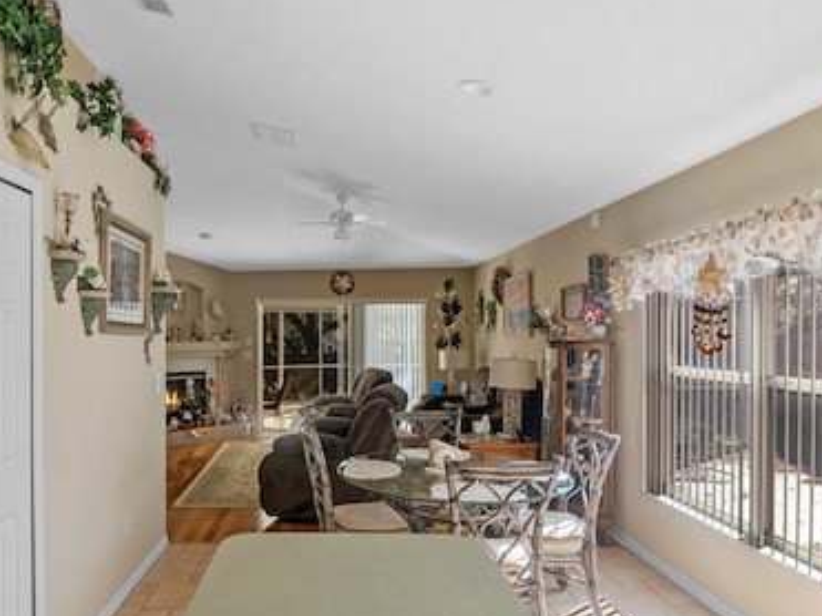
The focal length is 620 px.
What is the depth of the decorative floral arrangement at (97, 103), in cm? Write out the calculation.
Edges: (104, 75), (104, 137)
True span ≈ 29.1 cm
Span in pixels = 137 - 75 = 62 px
Depth = focal length × true span / span in pixels = 620 × 29.1 / 62 = 291.0 cm
